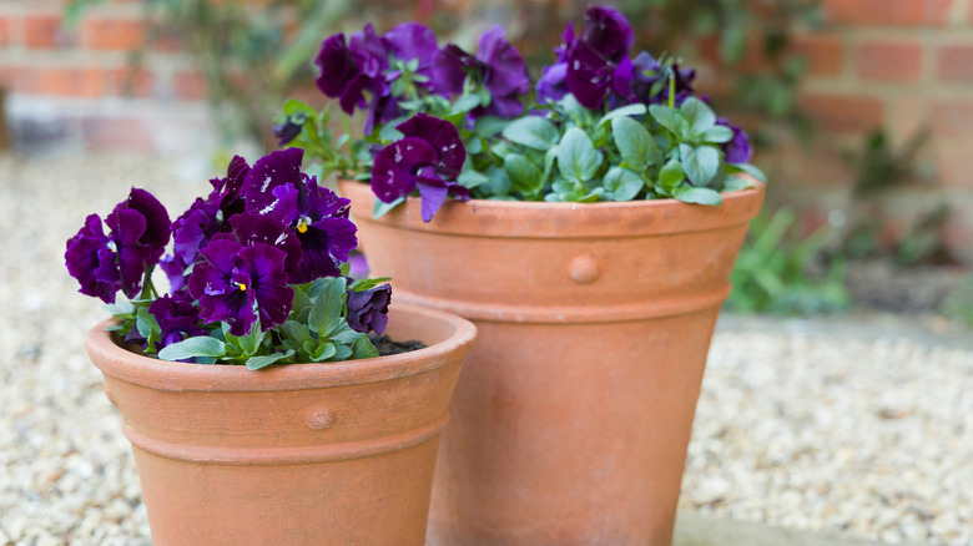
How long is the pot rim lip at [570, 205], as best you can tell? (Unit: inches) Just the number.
12.0
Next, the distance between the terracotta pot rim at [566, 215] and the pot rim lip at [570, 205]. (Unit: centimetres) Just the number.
0.9
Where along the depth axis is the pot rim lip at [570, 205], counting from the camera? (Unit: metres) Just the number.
1.050
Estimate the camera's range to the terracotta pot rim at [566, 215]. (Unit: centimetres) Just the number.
104.5
